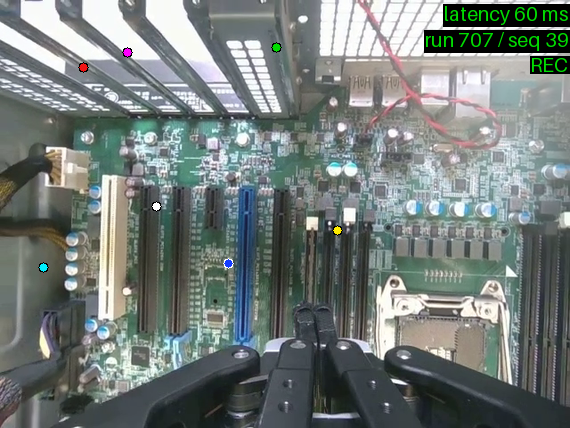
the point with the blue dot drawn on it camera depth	215 mm
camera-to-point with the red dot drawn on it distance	146 mm
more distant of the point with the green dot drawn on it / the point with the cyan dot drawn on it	The point with the cyan dot drawn on it
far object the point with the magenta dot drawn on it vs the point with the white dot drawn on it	The point with the white dot drawn on it
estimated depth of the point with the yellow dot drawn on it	208 mm
